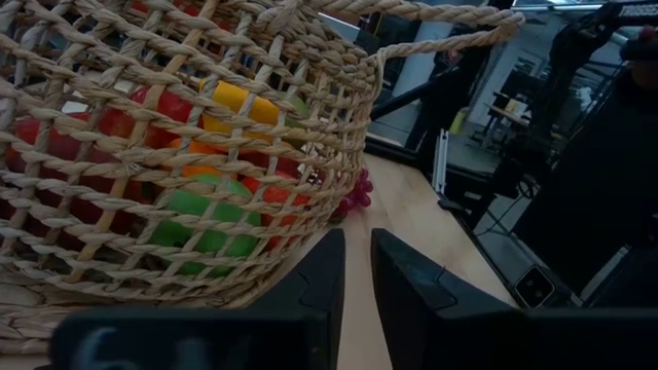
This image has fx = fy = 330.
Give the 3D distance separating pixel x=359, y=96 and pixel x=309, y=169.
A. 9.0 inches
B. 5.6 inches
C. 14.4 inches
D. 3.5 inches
D. 3.5 inches

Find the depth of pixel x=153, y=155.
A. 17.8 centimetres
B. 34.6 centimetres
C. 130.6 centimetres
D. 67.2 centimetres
A. 17.8 centimetres

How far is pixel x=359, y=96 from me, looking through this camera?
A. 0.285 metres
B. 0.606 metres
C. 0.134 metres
A. 0.285 metres

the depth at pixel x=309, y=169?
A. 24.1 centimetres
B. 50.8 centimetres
A. 24.1 centimetres

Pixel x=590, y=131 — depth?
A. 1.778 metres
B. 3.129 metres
A. 1.778 metres

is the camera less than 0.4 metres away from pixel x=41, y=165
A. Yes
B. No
A. Yes

